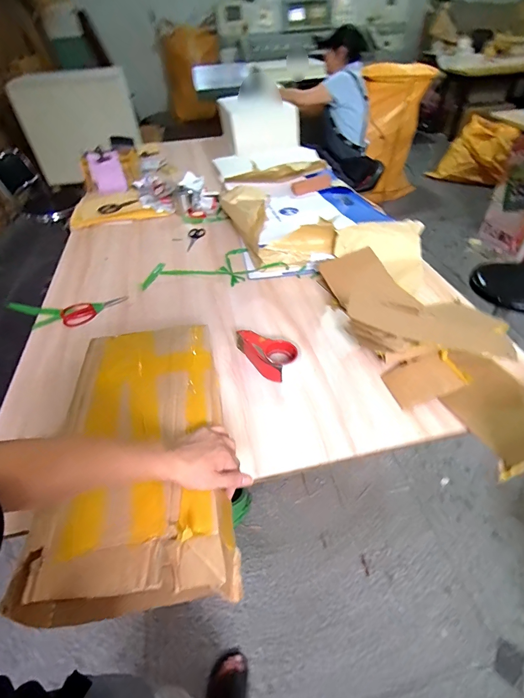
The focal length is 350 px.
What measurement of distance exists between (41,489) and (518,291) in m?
1.845

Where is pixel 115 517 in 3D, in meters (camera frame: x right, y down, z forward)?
(-0.206, 0.238, 0.493)

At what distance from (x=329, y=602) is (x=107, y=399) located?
3.314ft

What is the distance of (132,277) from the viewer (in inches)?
49.23

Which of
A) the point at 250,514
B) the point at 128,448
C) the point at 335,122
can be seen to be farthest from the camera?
the point at 335,122

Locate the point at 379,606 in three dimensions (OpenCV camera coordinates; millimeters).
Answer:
(379, 836, 1131)

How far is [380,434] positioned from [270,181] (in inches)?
44.35

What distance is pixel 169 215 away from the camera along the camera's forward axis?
1439 mm

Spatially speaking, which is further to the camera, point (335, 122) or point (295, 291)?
point (335, 122)

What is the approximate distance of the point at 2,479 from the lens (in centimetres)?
35.6

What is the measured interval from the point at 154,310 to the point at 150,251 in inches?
13.03

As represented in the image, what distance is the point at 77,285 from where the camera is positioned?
1.160 m

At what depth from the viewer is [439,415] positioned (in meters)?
0.704

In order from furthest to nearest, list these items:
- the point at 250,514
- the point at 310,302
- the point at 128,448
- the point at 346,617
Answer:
1. the point at 250,514
2. the point at 346,617
3. the point at 310,302
4. the point at 128,448

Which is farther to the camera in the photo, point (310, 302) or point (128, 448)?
point (310, 302)

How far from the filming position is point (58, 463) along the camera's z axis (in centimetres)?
39.4

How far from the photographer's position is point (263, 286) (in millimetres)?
1077

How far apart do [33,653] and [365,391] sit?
1335 millimetres

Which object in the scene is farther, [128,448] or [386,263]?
[386,263]

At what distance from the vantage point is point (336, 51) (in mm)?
2021

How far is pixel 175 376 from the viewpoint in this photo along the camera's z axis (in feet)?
2.203

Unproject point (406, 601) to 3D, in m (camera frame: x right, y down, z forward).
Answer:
(0.470, 0.823, 1.139)

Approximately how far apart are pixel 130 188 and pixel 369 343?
4.105 feet
